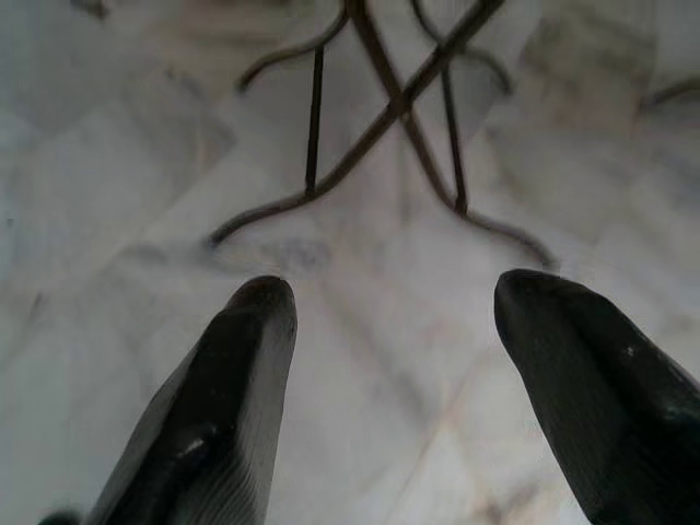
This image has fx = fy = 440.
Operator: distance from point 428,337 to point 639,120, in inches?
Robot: 29.6 inches
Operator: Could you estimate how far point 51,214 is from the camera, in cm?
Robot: 87.2 centimeters
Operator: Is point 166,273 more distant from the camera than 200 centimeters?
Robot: no
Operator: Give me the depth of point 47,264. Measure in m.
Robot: 0.836 meters
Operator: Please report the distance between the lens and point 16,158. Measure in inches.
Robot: 36.2 inches
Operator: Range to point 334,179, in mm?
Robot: 697 millimeters
